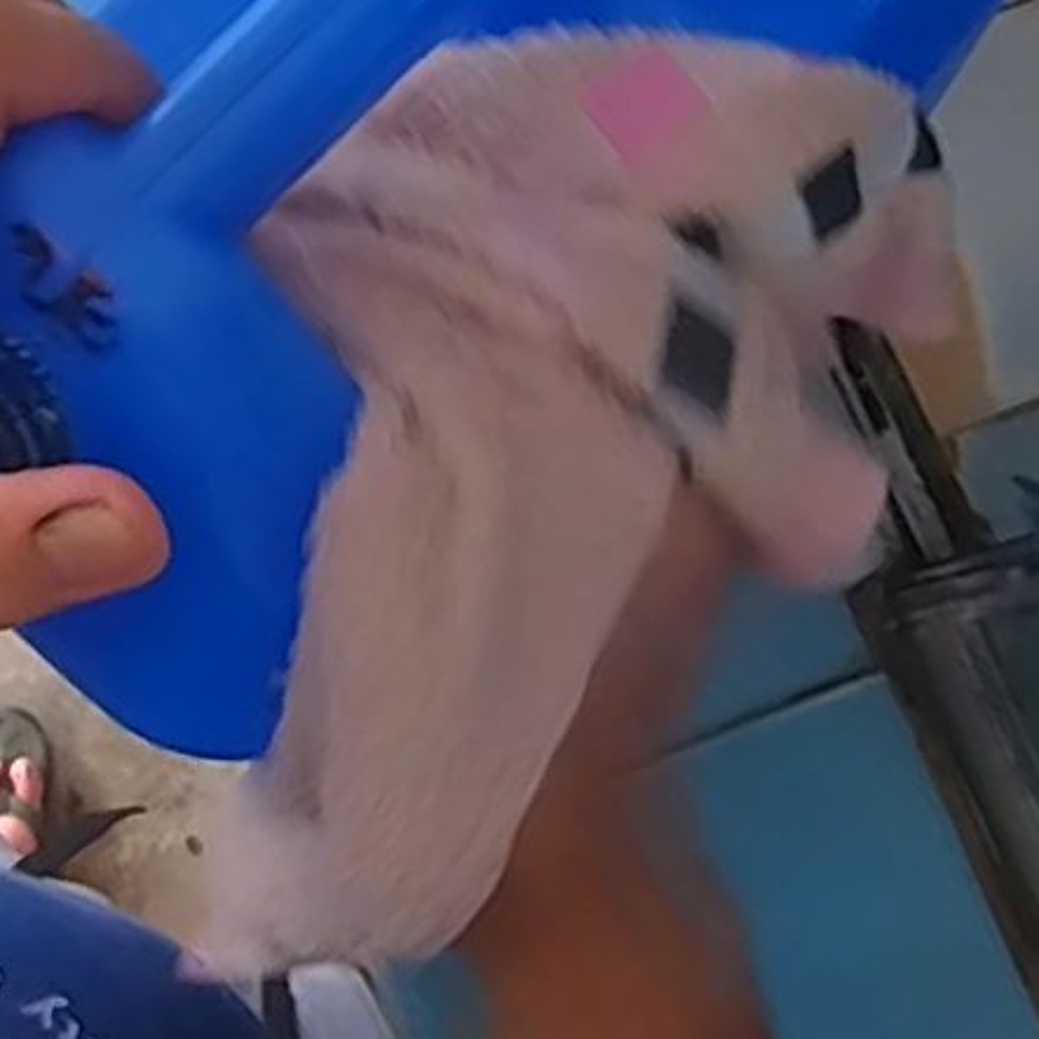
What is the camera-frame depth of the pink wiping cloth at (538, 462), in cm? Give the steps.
Edge pixels: (442, 45), (442, 949)
True size parallel to the image plane ≈ 18.7 cm
Apparent size = 949 − 45 = 904 px
Focal length ≈ 1390 px
Distance from the camera = focal length × true size ÷ apparent size = 1390 × 18.7 ÷ 904 = 28.8 cm
